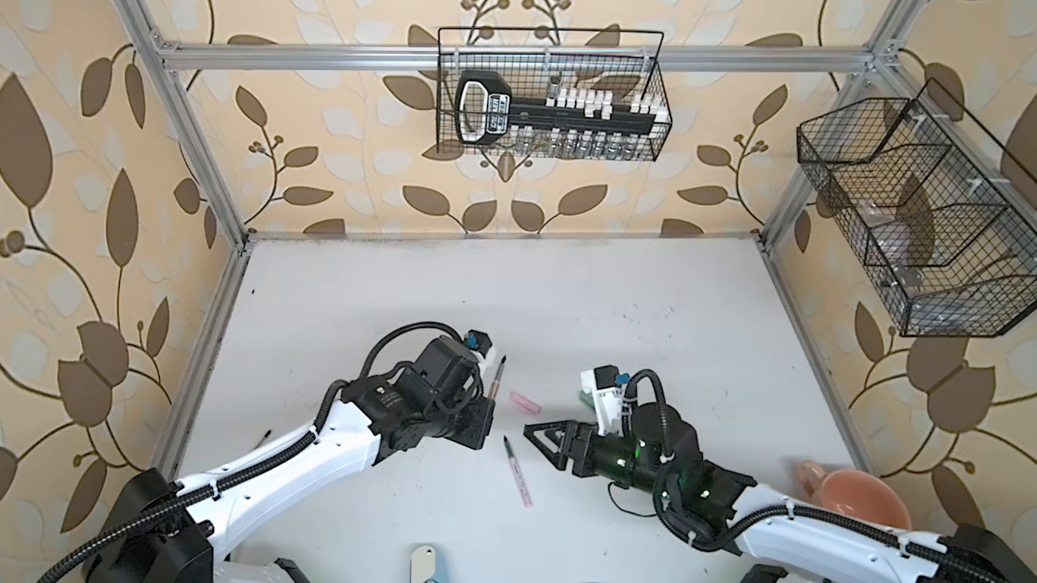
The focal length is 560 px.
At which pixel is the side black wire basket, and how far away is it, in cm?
(946, 223), 76.2 cm
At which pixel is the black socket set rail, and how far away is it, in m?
(486, 108), 0.847 m
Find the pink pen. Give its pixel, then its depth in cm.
(521, 483), 88.3 cm
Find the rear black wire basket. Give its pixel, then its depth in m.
(503, 94), 0.828 m
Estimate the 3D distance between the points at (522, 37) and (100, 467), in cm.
93.3
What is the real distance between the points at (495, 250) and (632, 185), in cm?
31.5
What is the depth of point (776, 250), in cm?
125.3
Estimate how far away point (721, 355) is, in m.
1.040
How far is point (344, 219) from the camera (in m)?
1.233
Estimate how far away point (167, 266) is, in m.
1.014
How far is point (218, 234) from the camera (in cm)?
120.6
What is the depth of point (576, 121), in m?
0.836
